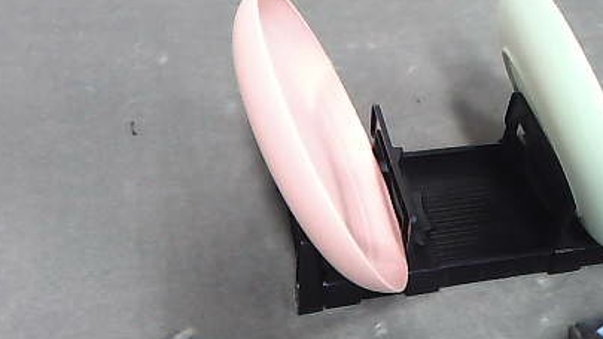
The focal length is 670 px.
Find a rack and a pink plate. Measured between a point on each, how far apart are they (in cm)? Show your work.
Rack: pixel (484, 211), depth ≈ 50.1 cm
Pink plate: pixel (302, 144), depth ≈ 30.6 cm
Offset in the image plane ≈ 11.8 cm
Depth offset = 50.1 - 30.6 = 19.5 cm
Straight-line distance = √(offset in the image plane² + depth offset²) = √(11.8² + 19.5²) = 22.8 cm
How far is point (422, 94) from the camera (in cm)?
59.3
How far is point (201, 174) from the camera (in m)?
0.507
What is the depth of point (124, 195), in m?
0.487
